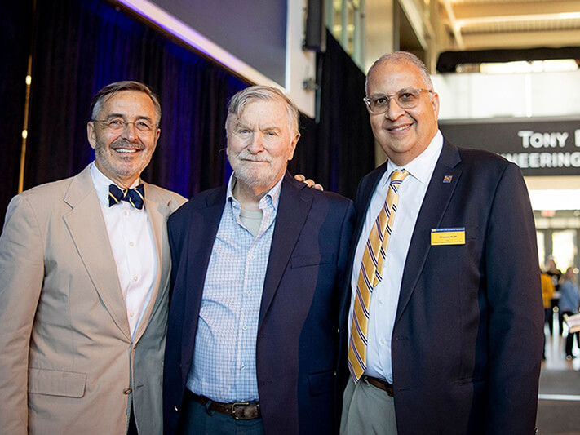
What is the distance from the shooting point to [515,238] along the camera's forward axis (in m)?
1.56

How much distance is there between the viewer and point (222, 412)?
1838 mm

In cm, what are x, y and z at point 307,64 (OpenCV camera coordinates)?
(23, -196, 687)

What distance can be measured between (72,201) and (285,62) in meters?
4.72

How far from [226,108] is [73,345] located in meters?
3.90

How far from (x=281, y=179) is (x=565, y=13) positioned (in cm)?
1408

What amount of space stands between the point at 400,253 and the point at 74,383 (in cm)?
116

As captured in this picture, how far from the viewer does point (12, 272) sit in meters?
1.74

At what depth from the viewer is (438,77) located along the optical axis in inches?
391

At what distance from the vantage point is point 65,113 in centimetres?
338

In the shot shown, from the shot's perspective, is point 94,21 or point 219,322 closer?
point 219,322

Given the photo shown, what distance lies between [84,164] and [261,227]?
206 centimetres

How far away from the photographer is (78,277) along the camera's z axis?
1.84 m

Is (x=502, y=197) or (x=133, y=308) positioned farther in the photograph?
(x=133, y=308)

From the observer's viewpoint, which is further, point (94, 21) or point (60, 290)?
point (94, 21)

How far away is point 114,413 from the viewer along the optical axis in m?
1.85

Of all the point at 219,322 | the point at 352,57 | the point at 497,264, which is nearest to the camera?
the point at 497,264

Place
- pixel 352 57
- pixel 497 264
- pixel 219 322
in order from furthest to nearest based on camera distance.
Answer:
pixel 352 57, pixel 219 322, pixel 497 264

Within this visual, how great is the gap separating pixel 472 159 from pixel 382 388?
0.81m

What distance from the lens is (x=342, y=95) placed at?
8206 mm

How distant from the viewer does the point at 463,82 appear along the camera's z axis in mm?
9680

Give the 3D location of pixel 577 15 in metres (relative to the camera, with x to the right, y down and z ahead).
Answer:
(7.20, -5.07, 13.26)

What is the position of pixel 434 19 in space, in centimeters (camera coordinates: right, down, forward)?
(384, -525, 1413)
